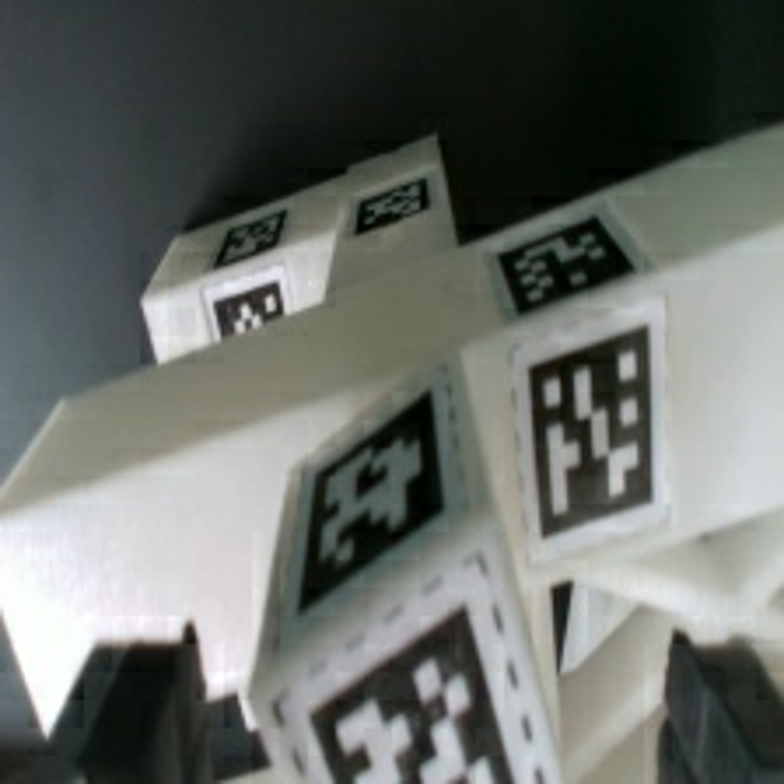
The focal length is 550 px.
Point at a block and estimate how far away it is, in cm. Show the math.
Pixel: (397, 645)
Opposite edges: (268, 625), (510, 571)
Size in the image = √((510 − 268)² + (625 − 571)²) = 248 px
True size ≈ 2.8 cm
Distance from the camera = focal length × true size ÷ size in the image = 550 × 2.8 ÷ 248 = 6.2 cm
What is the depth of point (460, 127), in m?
0.179
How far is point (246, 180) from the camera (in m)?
0.183
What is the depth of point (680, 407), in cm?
9.5
